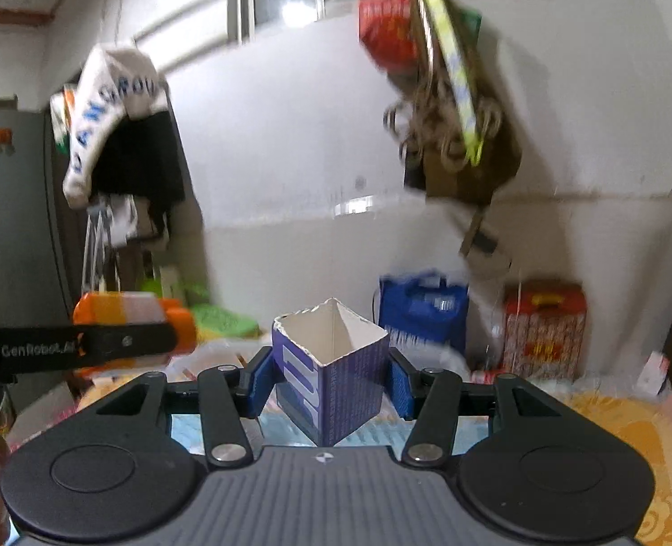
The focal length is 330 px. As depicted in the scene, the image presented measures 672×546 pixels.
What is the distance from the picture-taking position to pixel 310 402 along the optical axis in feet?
0.366

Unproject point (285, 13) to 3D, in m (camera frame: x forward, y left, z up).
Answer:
(0.929, 0.178, 0.938)

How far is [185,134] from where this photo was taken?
3.647 ft

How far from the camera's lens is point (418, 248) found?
0.935m

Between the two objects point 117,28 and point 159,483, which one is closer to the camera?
point 159,483

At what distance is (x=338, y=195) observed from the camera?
3.213 ft

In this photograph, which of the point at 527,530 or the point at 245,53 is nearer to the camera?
the point at 527,530

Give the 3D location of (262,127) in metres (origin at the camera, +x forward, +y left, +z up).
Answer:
(1.007, 0.241, 0.480)

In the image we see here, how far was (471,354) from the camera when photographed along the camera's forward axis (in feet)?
3.107

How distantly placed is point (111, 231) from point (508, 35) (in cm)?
183.5

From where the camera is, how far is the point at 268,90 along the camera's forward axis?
96.9 cm

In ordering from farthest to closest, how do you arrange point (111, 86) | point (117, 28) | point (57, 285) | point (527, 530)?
point (57, 285)
point (117, 28)
point (111, 86)
point (527, 530)

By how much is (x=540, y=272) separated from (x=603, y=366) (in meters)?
0.422

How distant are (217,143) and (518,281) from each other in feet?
3.542

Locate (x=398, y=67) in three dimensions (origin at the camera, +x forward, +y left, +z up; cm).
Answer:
(70.9, -15.7, 51.1)

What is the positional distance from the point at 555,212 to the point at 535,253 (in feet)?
0.430

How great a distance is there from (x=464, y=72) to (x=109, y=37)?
178.6 centimetres

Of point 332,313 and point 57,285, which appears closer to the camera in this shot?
point 332,313

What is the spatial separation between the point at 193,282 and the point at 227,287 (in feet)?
0.556

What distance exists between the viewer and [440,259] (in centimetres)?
92.1

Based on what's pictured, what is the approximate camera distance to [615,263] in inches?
28.58

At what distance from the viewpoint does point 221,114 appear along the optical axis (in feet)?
3.425

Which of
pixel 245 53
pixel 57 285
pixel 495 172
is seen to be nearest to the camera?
pixel 495 172
